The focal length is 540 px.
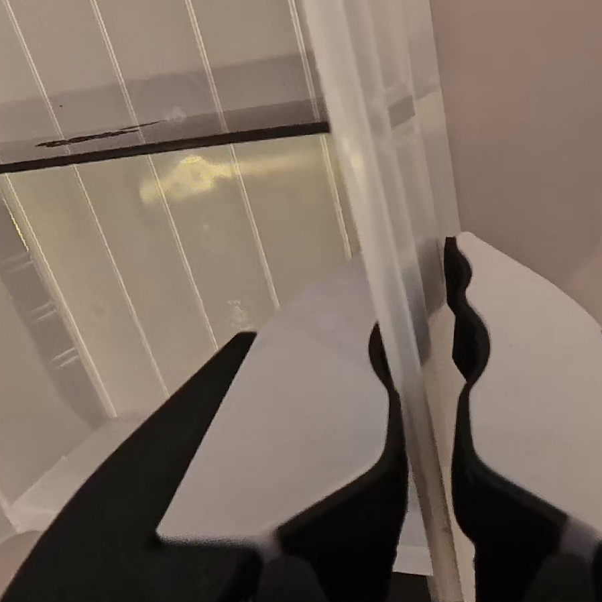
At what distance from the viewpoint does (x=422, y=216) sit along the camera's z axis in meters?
0.103

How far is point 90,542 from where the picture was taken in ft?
0.239

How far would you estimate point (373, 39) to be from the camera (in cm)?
8.2

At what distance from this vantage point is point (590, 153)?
14.0 centimetres

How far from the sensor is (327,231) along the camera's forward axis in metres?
0.186

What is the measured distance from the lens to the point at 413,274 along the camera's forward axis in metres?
0.095

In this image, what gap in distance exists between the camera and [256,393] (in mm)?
88

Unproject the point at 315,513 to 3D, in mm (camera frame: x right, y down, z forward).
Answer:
(3, 26, 69)

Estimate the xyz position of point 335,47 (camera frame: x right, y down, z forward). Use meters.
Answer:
(0.006, -0.034, 0.072)

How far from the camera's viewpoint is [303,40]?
161 mm

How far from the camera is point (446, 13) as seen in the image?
14.3 centimetres
